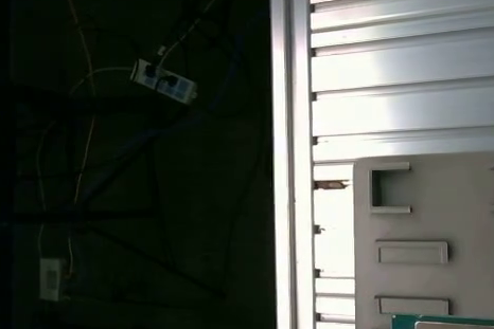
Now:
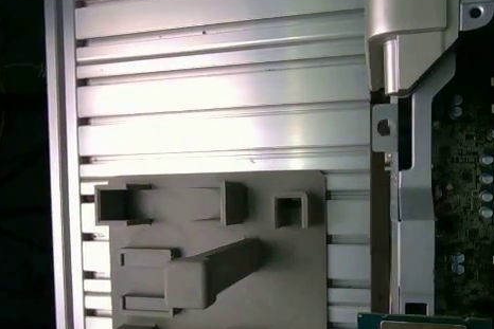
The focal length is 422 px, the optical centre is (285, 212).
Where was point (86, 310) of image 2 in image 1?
[315, 314]
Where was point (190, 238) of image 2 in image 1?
[462, 227]
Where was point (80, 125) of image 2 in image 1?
[312, 100]
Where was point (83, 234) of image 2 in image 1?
[314, 226]
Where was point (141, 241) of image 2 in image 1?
[401, 233]
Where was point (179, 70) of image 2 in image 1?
[444, 33]
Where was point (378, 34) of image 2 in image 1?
out of view
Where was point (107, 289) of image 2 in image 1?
[345, 290]
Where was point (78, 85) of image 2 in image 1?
[311, 55]
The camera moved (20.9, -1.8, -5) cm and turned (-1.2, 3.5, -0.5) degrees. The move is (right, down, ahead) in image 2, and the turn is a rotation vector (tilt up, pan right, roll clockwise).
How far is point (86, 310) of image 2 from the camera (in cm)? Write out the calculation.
In image 1: (315, 314)
Lens distortion: small
Corrected for the turn = (315, 314) rotated by (1.2, -3.5, 0.5) degrees = (288, 305)
Shift in x = 288 - 86 = 202 px
Pixels from centre = 288 - 285 = 3 px
Depth = (focal length * move right - pixels from centre * move ahead) / shift = (422 * 20.9 - 3 * (-5)) / 202 = (8819.8 - (-15)) / 202 = 8834.8 / 202 = 43.7 cm
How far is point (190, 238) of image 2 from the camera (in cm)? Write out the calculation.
In image 1: (462, 227)
Lens distortion: small
Corrected for the turn = (462, 227) rotated by (1.2, -3.5, 0.5) degrees = (432, 219)
Shift in x = 432 - 190 = 242 px
Pixels from centre = 432 - 285 = 147 px
Depth = (focal length * move right - pixels from centre * move ahead) / shift = (422 * 20.9 - 147 * (-5)) / 242 = (8819.8 - (-735)) / 242 = 9554.8 / 242 = 39.5 cm
